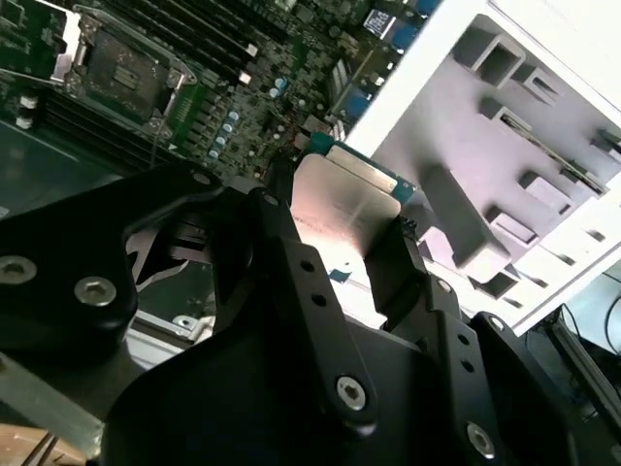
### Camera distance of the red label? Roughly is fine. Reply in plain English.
This image doesn't seem to have a red label in it.

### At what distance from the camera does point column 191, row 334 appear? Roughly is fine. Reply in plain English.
Roughly 27 centimeters from the viewpoint.

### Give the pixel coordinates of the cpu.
column 342, row 204

